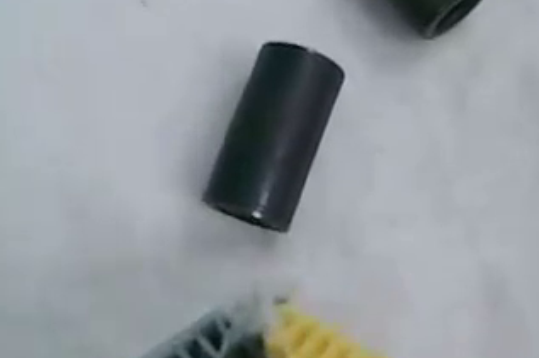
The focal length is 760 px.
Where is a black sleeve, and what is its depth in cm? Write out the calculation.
Location: (274, 134)
Edge pixels: (243, 219), (306, 47)
Span in the image = √((306 − 243)² + (219 − 47)²) = 183 px
Actual span ≈ 3.5 cm
Depth = focal length × actual span / span in the image = 760 × 3.5 / 183 = 14.5 cm
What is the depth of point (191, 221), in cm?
15.6
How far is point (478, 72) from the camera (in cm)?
16.1
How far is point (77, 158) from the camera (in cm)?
16.0
